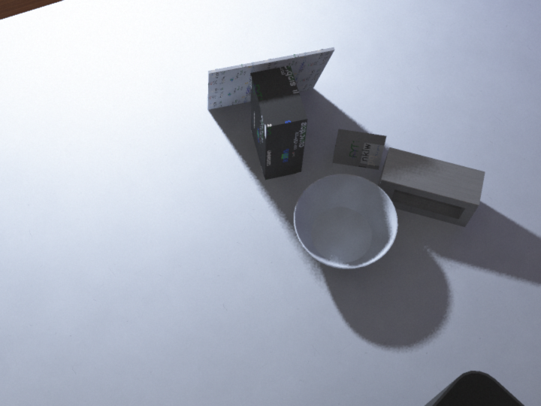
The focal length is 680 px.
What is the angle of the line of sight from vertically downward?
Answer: approximately 27 deg
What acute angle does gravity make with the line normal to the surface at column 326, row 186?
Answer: approximately 66 deg
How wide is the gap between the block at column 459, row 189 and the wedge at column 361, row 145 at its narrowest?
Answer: approximately 0.4 cm
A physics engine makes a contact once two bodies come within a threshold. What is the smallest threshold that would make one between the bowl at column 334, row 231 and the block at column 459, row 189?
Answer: approximately 0.4 cm
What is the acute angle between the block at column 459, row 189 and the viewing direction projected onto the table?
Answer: approximately 75 deg
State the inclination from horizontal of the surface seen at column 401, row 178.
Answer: approximately 0 deg
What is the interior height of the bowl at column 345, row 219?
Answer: approximately 4.0 cm
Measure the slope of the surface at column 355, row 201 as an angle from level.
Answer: approximately 56 deg
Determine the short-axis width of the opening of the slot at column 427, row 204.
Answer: approximately 2.8 cm
